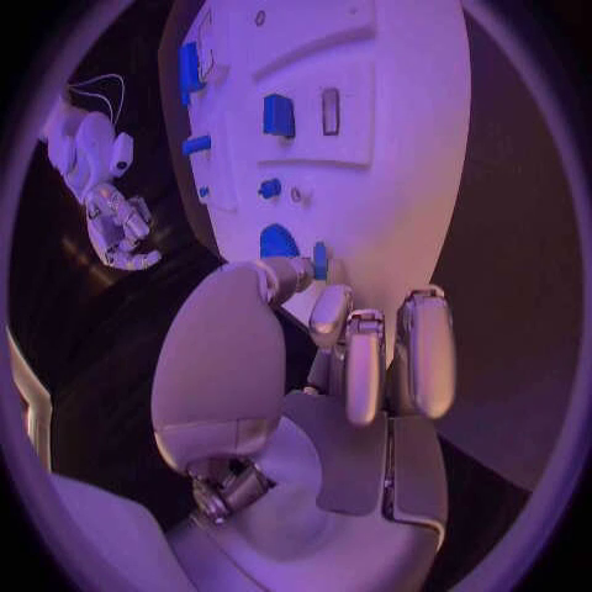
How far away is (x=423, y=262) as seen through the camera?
9.4 cm

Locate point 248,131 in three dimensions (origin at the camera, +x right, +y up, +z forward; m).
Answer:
(-0.049, 0.131, 0.132)

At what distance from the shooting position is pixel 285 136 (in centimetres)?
10.8

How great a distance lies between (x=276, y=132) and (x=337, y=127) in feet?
0.134

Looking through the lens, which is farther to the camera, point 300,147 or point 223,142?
point 223,142

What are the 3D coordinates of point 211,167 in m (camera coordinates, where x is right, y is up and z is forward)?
(-0.127, 0.151, 0.199)

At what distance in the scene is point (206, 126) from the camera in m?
0.170

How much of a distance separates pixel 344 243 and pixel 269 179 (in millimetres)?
89

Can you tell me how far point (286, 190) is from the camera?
14.2 cm

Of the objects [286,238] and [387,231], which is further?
[286,238]

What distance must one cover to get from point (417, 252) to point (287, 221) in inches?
4.61

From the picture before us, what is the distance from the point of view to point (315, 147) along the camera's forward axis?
0.103 m

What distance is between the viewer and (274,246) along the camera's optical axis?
0.564 ft

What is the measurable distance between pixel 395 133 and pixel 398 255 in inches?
2.55

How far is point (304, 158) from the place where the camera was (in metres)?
0.113

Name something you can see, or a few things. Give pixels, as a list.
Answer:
- peg [320, 260]

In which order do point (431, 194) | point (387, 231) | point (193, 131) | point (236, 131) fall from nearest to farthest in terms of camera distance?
point (431, 194) → point (387, 231) → point (236, 131) → point (193, 131)

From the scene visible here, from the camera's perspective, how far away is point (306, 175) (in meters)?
0.122
